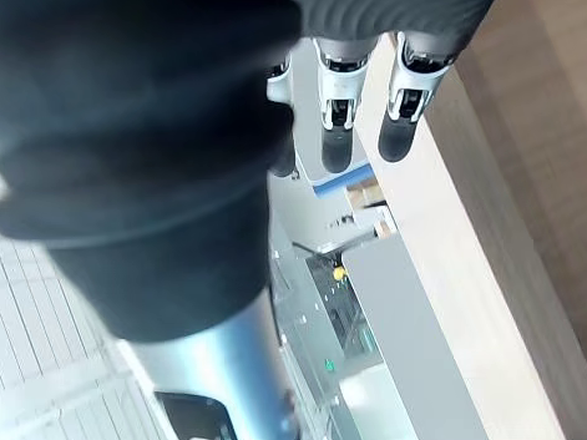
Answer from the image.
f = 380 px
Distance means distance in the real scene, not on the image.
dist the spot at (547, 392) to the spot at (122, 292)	19cm
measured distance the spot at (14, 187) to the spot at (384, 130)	13cm
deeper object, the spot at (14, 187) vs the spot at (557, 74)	The spot at (557, 74)
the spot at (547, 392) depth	16cm
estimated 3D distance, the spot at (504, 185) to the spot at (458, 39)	9cm
